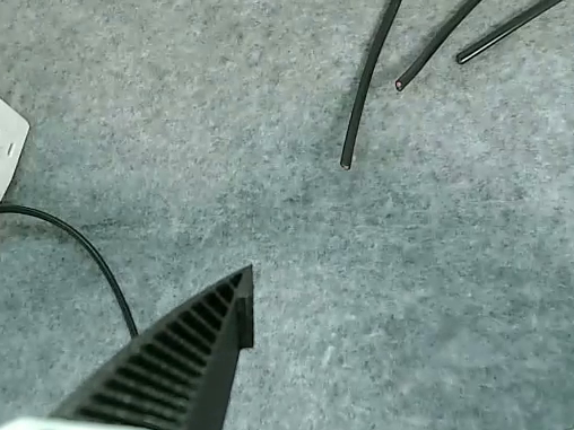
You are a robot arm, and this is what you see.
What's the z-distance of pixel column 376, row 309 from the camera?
Close to 22.1 centimetres.

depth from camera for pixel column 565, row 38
That's 23.9 centimetres.

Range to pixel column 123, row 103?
Around 26.1 centimetres.

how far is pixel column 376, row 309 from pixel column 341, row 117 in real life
Roughly 9.1 centimetres.

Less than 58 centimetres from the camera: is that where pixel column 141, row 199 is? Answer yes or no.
Yes

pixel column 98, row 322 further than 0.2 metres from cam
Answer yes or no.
Yes

